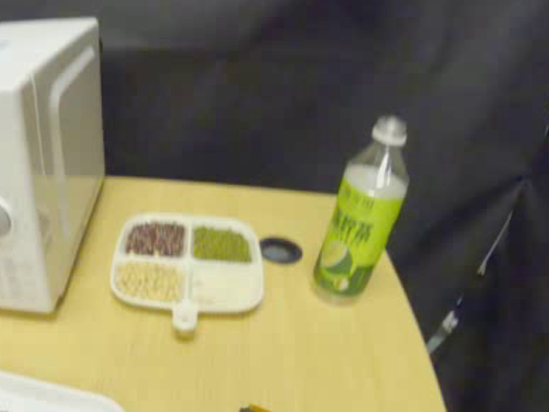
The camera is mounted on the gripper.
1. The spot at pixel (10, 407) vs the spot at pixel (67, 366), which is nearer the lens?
It's the spot at pixel (10, 407).
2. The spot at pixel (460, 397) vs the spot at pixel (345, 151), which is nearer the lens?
It's the spot at pixel (345, 151).
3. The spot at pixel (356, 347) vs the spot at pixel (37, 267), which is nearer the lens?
It's the spot at pixel (37, 267).
